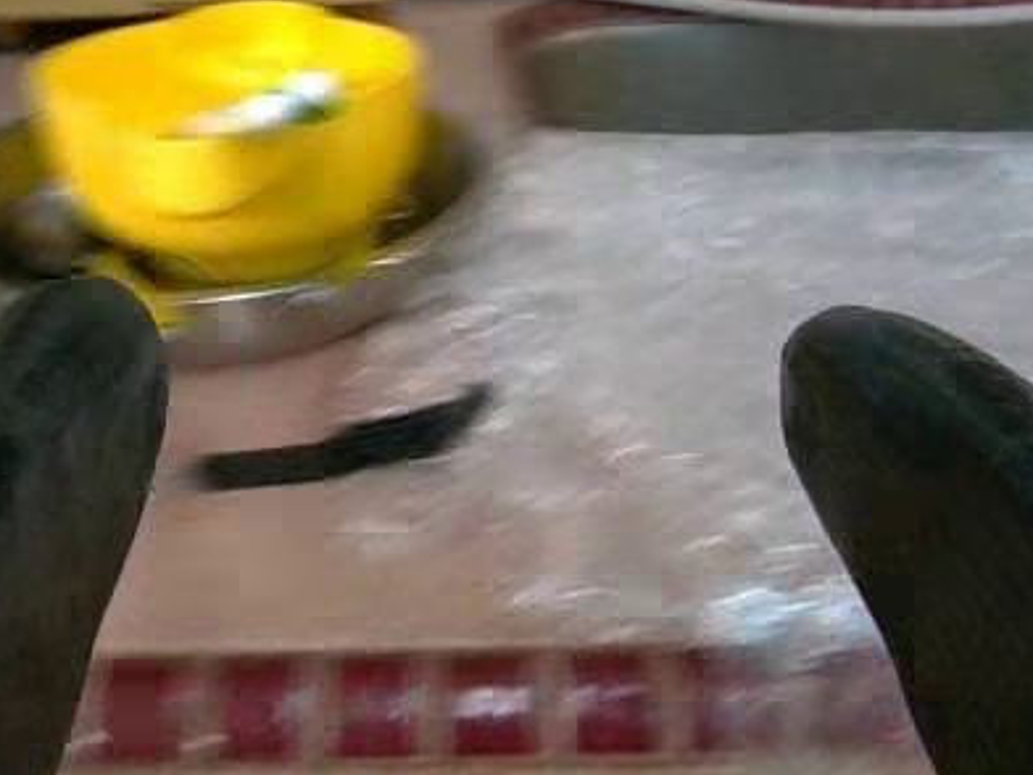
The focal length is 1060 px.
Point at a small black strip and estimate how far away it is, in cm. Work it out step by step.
Pixel: (343, 441)
Opposite edges: (202, 487), (489, 410)
Size in pixels = √((489 − 202)² + (487 − 410)²) = 297 px
Actual size ≈ 6.3 cm
Distance = focal length × actual size ÷ size in pixels = 1060 × 6.3 ÷ 297 = 22.5 cm
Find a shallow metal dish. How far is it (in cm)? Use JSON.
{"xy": [1, 217], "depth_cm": 30.6}
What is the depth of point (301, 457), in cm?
22.8
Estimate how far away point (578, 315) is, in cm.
23.9
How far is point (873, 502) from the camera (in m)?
0.090
